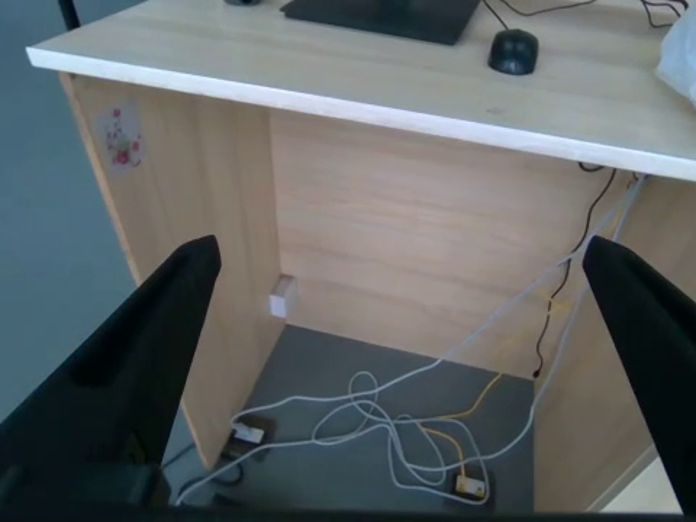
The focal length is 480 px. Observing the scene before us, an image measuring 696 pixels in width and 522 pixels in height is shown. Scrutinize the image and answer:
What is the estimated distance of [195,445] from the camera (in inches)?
45.46

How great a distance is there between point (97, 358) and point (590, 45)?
672mm

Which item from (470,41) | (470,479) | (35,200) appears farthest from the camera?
(35,200)

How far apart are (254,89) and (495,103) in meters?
0.224

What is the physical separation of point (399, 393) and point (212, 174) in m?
0.773

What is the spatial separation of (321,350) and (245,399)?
249 millimetres

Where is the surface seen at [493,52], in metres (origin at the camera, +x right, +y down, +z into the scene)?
(0.158, -0.224, 0.513)

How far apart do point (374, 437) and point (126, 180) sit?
867 mm

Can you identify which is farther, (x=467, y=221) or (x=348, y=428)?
(x=348, y=428)

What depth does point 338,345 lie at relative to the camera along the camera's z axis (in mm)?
1395

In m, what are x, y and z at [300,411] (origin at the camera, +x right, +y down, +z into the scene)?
(-0.121, 0.397, 1.257)

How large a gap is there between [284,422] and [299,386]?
110 millimetres

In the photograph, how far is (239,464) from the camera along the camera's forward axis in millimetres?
1170

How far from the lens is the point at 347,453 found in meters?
1.182

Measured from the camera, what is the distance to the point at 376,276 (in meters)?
1.212

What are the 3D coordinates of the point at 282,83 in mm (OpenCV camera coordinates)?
(-61, -166, 455)

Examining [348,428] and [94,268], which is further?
[94,268]

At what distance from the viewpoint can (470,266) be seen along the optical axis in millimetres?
1112

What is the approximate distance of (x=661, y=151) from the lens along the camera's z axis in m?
0.388

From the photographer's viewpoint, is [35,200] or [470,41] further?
[35,200]

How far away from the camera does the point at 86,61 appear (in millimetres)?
482

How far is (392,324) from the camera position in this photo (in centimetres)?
132.0

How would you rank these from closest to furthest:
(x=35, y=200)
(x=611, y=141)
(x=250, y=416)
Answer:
(x=611, y=141) → (x=250, y=416) → (x=35, y=200)
